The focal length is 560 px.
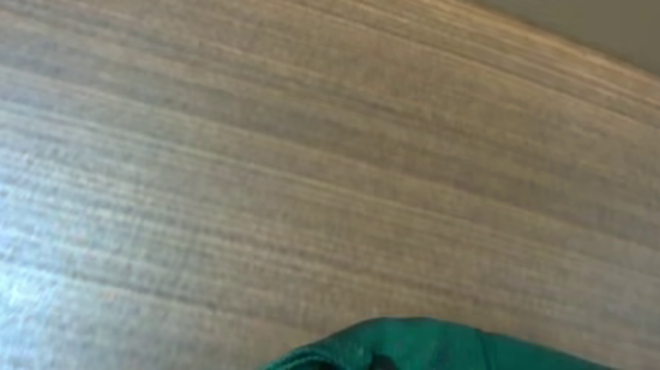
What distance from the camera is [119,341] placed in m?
0.199

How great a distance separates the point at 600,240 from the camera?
24.5cm

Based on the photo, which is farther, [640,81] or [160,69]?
[640,81]

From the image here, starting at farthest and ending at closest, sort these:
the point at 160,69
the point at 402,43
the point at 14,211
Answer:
1. the point at 402,43
2. the point at 160,69
3. the point at 14,211

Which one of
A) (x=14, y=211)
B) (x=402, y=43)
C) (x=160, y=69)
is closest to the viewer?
(x=14, y=211)

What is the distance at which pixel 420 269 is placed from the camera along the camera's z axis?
0.226 metres

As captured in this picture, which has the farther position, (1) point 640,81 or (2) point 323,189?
(1) point 640,81

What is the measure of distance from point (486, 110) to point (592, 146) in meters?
0.056

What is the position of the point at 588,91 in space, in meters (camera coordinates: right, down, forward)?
(0.129, -0.047, 0.269)

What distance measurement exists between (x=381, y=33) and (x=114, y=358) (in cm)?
17.5

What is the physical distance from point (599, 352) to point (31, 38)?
0.267 metres

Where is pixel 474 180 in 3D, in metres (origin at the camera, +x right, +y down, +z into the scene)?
(0.064, -0.002, 0.243)

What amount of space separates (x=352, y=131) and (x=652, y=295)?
154 mm

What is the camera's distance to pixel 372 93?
24.8 centimetres

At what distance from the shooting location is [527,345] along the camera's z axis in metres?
0.224

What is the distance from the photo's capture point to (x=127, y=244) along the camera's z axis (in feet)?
0.690

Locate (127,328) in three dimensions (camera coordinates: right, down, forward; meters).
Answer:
(-0.071, 0.051, 0.201)

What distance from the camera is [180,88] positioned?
23.3cm

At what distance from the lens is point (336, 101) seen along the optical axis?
0.799 ft

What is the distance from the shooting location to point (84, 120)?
222 mm

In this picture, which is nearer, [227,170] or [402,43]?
[227,170]

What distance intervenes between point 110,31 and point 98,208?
0.076m

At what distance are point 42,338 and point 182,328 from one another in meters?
0.046
